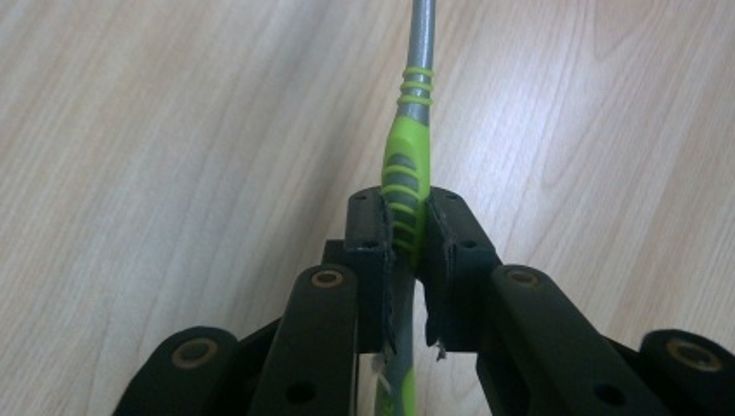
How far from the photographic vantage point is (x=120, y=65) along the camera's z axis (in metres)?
0.141

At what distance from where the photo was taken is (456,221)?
88 millimetres

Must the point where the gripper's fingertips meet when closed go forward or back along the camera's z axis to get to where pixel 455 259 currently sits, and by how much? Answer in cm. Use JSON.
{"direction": "back", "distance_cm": 3.6}

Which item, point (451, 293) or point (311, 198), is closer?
point (451, 293)

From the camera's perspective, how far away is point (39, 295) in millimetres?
136

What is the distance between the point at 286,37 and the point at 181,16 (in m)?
0.041

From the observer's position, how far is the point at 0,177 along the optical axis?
137 mm

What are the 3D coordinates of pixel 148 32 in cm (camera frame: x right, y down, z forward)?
(-8.4, -6.7, 14.2)

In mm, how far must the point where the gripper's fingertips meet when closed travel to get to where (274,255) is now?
54

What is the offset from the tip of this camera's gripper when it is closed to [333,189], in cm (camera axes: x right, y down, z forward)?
(-2.2, -1.5, 3.1)

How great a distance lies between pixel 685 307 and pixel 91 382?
0.231 meters

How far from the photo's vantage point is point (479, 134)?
0.148m

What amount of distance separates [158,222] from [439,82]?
12.0 cm

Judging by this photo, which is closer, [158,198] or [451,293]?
[451,293]

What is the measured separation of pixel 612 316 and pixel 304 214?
5.07 inches

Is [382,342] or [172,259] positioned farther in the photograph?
[172,259]

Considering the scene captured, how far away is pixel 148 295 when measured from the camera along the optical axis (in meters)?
0.138

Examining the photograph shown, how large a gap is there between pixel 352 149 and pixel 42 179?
11.5cm

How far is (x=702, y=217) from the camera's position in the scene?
6.03 inches

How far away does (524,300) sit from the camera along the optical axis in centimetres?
6.6

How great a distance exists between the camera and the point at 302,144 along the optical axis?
0.472 ft

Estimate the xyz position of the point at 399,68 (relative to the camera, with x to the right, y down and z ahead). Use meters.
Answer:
(0.013, -0.055, 0.148)

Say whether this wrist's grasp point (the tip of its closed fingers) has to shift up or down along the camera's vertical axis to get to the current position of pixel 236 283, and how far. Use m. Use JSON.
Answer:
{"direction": "down", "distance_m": 0.021}

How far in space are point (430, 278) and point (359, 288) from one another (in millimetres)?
20

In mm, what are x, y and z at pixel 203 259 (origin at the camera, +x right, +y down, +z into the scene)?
(-61, 19, 140)
